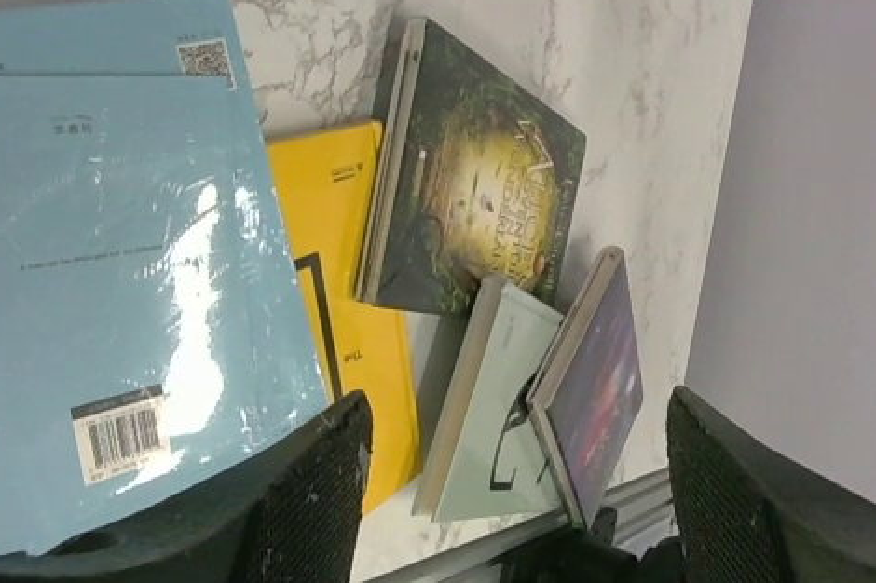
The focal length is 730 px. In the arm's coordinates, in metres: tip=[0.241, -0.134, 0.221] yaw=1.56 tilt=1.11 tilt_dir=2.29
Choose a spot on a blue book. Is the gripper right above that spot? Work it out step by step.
Blue book: pixel (92, 282)
Where the gripper would land: (63, 289)
Gap right in the image ≈ 0.009 m
Gap up in the image ≈ 0.001 m
Image right, in the arm's axes = (cos(yaw), sin(yaw)) = (cos(1.56), sin(1.56)) = (0.011, 1.000)
Image up, in the arm's axes = (-sin(yaw), cos(yaw)) = (-1.000, 0.011)
Move = gap right × image right + gap up × image up = 0.009 × (0.011, 1.000) + 0.001 × (-1.000, 0.011) = (-0.001, 0.009) m
Goal = tip + move = (0.241, -0.134) + (-0.001, 0.009) = (0.240, -0.125) m
Distance to move = √((-0.001)² + 0.009²) = 0.009 m
Lined up (within 0.02 m)? 0.009 < 0.02, so yes
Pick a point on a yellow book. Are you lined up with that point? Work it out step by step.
Yellow book: pixel (323, 172)
Where the gripper would land: (63, 289)
Gap right in the image ≈ 0.127 m
Gap up in the image ≈ 0.033 m
Image right, in the arm's axes = (cos(yaw), sin(yaw)) = (cos(1.56), sin(1.56)) = (0.011, 1.000)
Image up, in the arm's axes = (-sin(yaw), cos(yaw)) = (-1.000, 0.011)
Move = gap right × image right + gap up × image up = 0.127 × (0.011, 1.000) + 0.033 × (-1.000, 0.011) = (-0.032, 0.127) m
Goal = tip + move = (0.241, -0.134) + (-0.032, 0.127) = (0.209, -0.007) m
Distance to move = √((-0.032)² + 0.127²) = 0.131 m
Lined up (within 0.02 m)? 0.131 ≥ 0.02, so no
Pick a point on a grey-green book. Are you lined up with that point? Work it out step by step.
Grey-green book: pixel (485, 460)
Where the gripper would land: (63, 289)
Gap right in the image ≈ 0.232 m
Gap up in the image ≈ -0.156 m
Image right, in the arm's axes = (cos(yaw), sin(yaw)) = (cos(1.56), sin(1.56)) = (0.011, 1.000)
Image up, in the arm's axes = (-sin(yaw), cos(yaw)) = (-1.000, 0.011)
Move = gap right × image right + gap up × image up = 0.232 × (0.011, 1.000) + (-0.156) × (-1.000, 0.011) = (0.159, 0.230) m
Goal = tip + move = (0.241, -0.134) + (0.159, 0.230) = (0.400, 0.096) m
Distance to move = √(0.159² + 0.230²) = 0.280 m
Lined up (within 0.02 m)? 0.280 ≥ 0.02, so no
